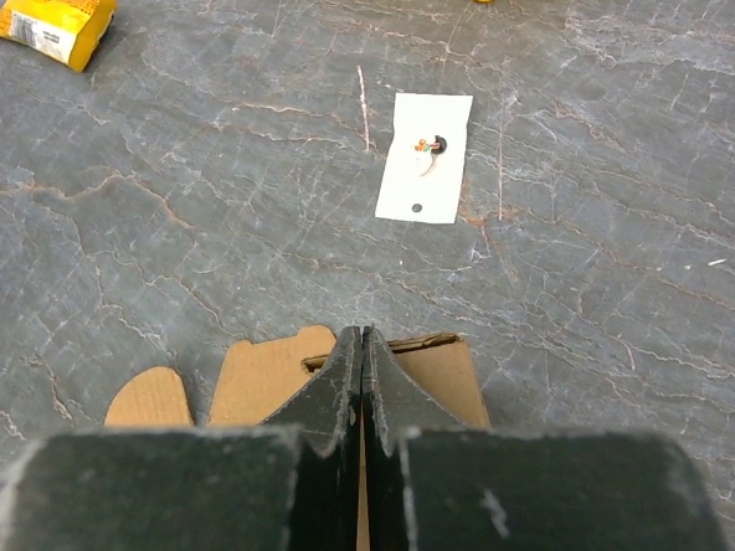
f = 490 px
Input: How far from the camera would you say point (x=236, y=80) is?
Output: Roughly 13.2 in.
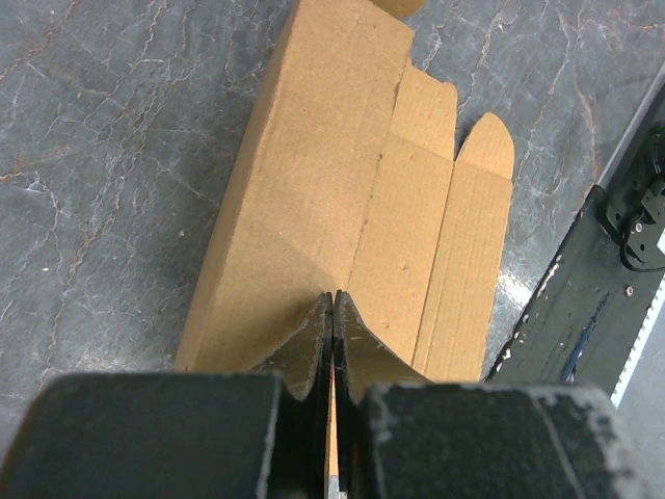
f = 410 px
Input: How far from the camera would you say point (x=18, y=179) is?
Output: Roughly 7.4 in.
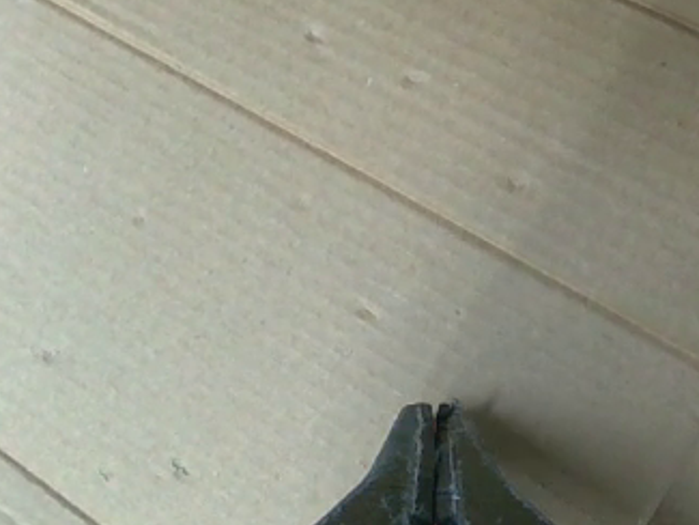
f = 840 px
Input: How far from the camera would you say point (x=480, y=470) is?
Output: Roughly 4.3 in.
